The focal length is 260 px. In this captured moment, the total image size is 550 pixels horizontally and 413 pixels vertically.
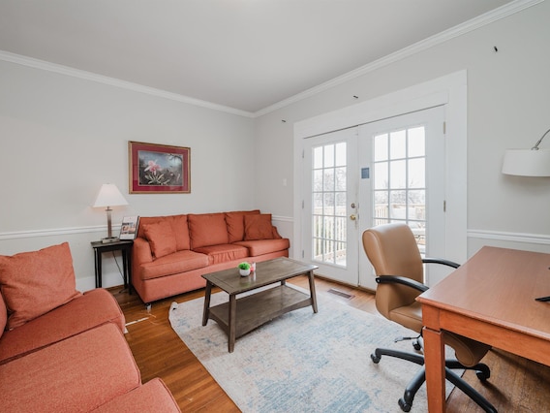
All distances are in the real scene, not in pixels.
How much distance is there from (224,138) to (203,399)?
382 cm

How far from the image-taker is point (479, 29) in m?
2.34

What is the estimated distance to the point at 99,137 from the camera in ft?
10.9

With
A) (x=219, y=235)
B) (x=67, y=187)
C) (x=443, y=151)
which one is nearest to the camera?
(x=443, y=151)

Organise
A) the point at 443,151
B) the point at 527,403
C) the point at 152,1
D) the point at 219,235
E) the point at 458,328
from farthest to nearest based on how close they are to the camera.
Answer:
the point at 219,235 → the point at 443,151 → the point at 152,1 → the point at 527,403 → the point at 458,328

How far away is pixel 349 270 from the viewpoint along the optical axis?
3.43 m

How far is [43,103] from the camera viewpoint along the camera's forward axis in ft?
9.74

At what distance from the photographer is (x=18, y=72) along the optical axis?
2.84 meters

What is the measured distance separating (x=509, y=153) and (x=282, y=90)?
9.26 feet

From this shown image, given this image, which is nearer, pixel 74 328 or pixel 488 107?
pixel 74 328

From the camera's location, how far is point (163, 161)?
3.83m

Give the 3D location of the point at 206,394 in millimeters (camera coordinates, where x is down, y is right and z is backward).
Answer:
(1158, -423, -1596)

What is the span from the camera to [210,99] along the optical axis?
163 inches

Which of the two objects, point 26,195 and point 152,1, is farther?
point 26,195

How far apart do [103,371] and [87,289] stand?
2.67 metres

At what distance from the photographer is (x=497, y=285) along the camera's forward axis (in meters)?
1.29

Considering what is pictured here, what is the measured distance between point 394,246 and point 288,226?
2548mm

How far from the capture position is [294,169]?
4.11 meters

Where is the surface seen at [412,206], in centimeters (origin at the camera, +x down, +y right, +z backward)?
(1, 149, -283)

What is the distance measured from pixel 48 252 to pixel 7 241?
1.63 metres

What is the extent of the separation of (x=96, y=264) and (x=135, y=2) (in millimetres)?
2715

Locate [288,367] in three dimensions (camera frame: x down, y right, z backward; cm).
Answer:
(113, 9, -181)
